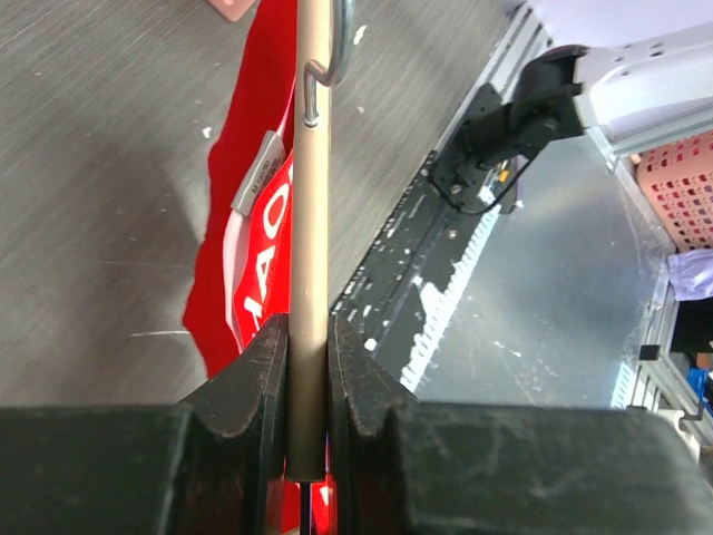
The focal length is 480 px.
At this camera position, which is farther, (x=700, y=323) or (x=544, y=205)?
(x=700, y=323)

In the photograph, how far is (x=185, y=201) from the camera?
1.272ft

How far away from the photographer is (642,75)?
0.464 m

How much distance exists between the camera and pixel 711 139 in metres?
0.812

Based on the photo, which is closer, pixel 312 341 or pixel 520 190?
pixel 312 341

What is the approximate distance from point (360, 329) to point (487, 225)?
0.247 meters

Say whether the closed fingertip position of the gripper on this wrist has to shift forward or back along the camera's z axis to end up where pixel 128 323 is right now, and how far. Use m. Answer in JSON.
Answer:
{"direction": "forward", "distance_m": 0.198}

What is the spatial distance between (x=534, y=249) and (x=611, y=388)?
0.256 meters

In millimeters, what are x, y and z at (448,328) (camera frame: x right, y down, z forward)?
(102, 68, 554)

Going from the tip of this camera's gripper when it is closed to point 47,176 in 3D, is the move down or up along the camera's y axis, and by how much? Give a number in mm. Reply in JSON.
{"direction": "up", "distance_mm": 84}

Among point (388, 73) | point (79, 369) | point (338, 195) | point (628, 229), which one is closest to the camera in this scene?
point (79, 369)

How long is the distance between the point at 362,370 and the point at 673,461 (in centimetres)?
6.7

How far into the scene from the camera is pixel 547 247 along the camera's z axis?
701mm

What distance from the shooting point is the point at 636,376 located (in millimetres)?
801

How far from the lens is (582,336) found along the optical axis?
28.39 inches

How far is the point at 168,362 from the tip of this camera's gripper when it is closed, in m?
0.253

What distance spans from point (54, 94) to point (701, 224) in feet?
3.242

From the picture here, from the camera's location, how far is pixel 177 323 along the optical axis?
0.369m

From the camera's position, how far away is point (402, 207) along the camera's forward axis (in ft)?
1.773

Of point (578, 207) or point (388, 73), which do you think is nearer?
point (388, 73)

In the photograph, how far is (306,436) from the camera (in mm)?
112

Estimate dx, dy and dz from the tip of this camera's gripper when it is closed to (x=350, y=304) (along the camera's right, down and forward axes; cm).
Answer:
(1.0, 1.8, 32.6)

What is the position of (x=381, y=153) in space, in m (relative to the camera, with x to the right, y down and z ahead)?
(0.026, -0.125, 0.535)

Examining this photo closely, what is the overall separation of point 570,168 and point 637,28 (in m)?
0.213

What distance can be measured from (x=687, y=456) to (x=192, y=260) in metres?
0.383

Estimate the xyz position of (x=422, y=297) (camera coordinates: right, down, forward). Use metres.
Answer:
(0.071, 0.032, 0.535)

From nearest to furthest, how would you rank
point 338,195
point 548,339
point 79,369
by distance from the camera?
point 79,369 → point 338,195 → point 548,339
